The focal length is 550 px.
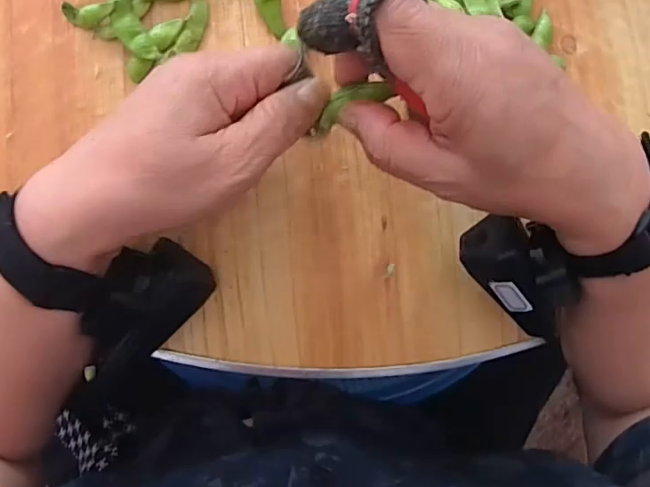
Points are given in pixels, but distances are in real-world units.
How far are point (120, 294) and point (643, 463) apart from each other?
11.21 inches

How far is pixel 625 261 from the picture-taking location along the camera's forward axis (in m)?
0.219

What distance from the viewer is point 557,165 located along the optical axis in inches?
7.45

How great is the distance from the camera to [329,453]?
0.279m

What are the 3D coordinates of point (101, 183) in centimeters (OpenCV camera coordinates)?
(-8.4, -2.1, 19.2)

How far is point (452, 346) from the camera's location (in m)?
0.304

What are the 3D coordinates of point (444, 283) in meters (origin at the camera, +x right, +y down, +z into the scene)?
(0.066, 0.024, 0.299)

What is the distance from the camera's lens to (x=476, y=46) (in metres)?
0.175

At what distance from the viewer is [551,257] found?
234mm

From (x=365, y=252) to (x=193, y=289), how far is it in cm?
9.5

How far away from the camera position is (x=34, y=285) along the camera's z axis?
0.206m

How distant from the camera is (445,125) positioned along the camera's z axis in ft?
0.605

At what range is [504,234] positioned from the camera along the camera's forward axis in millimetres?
247

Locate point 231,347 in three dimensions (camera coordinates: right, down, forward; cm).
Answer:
(-4.9, 5.7, 28.7)
